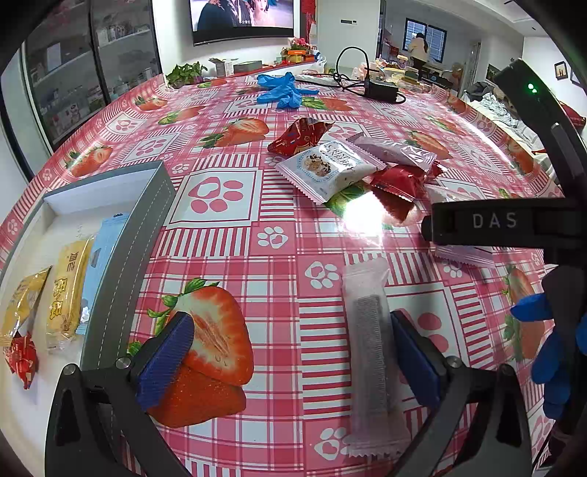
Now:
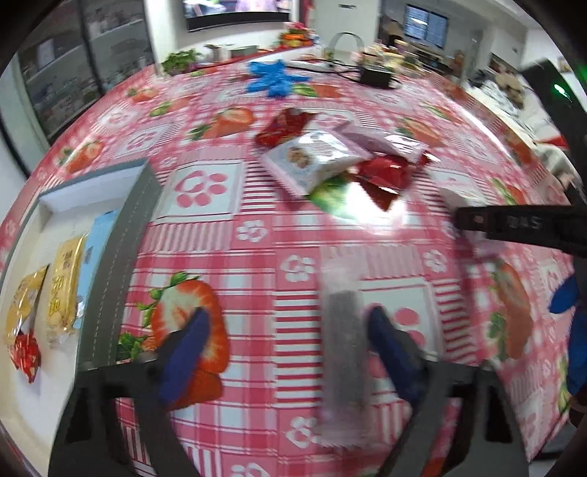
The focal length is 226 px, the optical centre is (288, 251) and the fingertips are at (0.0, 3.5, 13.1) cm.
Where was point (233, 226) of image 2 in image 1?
[252, 233]
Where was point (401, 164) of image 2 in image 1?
[414, 174]
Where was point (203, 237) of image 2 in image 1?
[221, 243]
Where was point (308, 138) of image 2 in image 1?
[325, 148]
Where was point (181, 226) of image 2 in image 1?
[196, 231]
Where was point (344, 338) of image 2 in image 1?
[372, 344]
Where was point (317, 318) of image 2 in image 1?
[343, 325]
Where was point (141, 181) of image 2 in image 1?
[154, 185]
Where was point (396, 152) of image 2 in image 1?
[409, 162]
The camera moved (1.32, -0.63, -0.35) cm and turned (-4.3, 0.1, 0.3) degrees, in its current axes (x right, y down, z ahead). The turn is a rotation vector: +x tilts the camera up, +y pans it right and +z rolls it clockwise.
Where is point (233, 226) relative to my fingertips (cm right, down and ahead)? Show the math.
Same point in image 1: (252, 233)
Lens distortion: small
With the camera's turn undone = (252, 233) rotated by (4.3, -0.1, -0.3) degrees = (251, 216)
Disparity in x = 251 - 233 = 18 px
Pixels from centre = 251 - 288 = -37 px
Depth = (focal length * move right - pixels from centre * move ahead) / disparity = (226 * 1.32 - (-37) * (-0.35)) / 18 = (298.32 - 12.95) / 18 = 285.37 / 18 = 15.9 cm
Right of the camera = (x - centre x) * depth / focal length = (233 - 288) * 15.9 / 226 = -3.9 cm
Down from the camera = (y - centre y) * depth / focal length = (226 - 251) * 15.9 / 226 = -1.8 cm
Offset = (right, down, depth) - fingertips = (-3.9, -1.8, 15.9) - (0.0, 3.5, 13.1) = (-3.9, -5.3, 2.8) cm
Would closing now pinch that exact spot? no
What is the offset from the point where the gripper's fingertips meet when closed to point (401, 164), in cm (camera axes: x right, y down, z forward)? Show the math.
Same point in image 1: (414, 174)
Lens distortion: too large to triangulate
Depth by eye: about 16.0 cm
Right of the camera: about 9.3 cm
Down from the camera: about -7.2 cm
Offset = (right, down, depth) - fingertips = (9.3, -7.2, 16.0) - (0.0, 3.5, 13.1) = (9.3, -10.7, 2.9) cm
Would closing now pinch that exact spot? no
